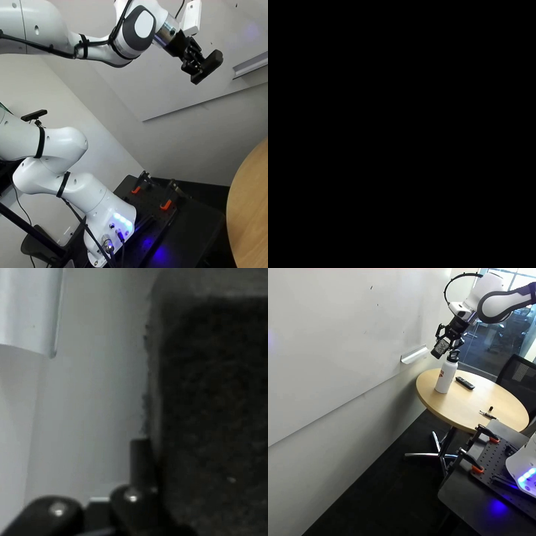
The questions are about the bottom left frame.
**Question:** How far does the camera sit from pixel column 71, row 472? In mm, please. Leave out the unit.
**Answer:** 604

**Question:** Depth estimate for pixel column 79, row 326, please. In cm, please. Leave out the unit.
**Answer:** 53.8

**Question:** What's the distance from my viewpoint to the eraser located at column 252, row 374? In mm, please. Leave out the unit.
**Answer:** 125

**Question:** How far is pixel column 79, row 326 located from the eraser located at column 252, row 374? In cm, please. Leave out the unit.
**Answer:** 43.0

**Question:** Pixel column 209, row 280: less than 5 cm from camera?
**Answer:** No.

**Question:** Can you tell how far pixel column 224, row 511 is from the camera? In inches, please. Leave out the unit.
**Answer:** 5.9

